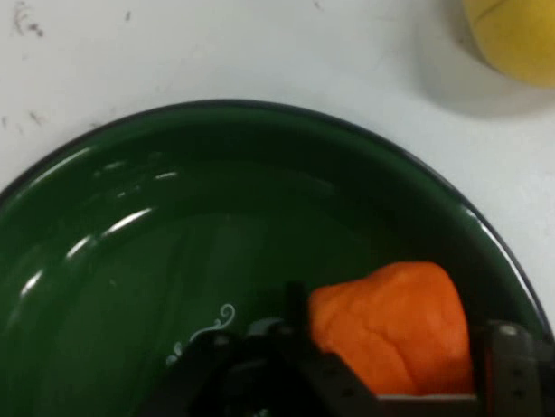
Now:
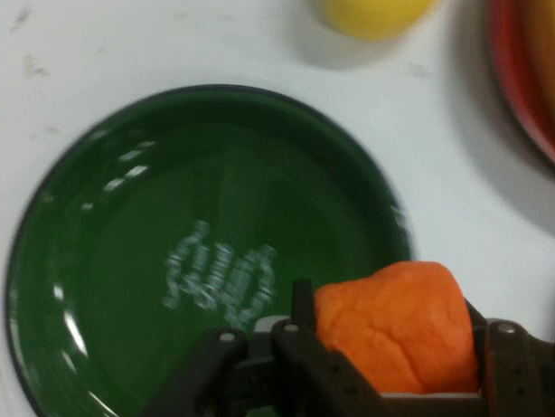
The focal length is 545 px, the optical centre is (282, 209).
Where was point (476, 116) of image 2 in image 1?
out of view
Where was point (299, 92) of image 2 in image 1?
[407, 139]
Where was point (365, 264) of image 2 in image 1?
out of view
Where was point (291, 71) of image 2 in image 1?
[401, 106]
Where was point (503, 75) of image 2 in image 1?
out of view
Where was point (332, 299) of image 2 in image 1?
moved
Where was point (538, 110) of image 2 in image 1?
out of view
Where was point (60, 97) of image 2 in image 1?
[56, 72]
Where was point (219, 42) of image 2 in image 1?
[303, 41]
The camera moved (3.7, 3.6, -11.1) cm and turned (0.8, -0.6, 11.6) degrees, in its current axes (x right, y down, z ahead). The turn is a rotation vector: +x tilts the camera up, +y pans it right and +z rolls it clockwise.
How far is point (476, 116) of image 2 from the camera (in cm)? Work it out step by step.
Match in image 1: out of view, so can't triangulate
Estimated depth: about 32.7 cm
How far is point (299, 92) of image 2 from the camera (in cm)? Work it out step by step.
Match in image 1: (407, 139)
Lens distortion: small
Without the rotation = (407, 139) rotated by (-0.8, 0.6, -11.6) degrees = (397, 122)
Disparity in x = 397 - 299 = 98 px
Pixels from centre = 397 - 282 = 115 px
Depth = (focal length * move right - pixels from centre * move ahead) / disparity = (545 * 3.7 - 115 * (-11.1)) / 98 = (2016.5 - (-1276.5)) / 98 = 3293 / 98 = 33.6 cm
